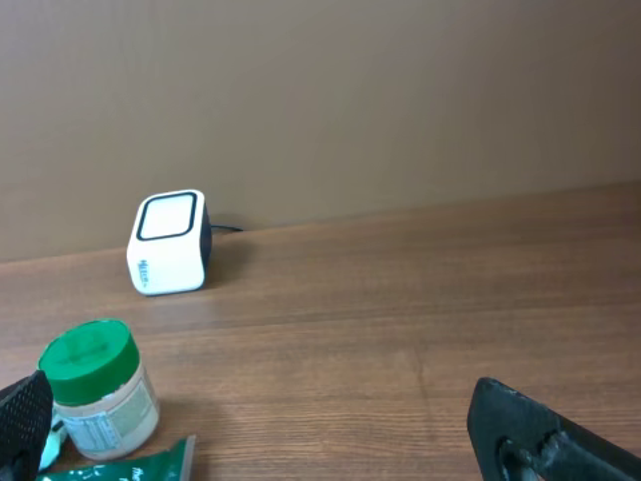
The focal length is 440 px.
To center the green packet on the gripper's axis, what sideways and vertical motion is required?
60mm left, then 180mm down
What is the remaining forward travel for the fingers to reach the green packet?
126mm
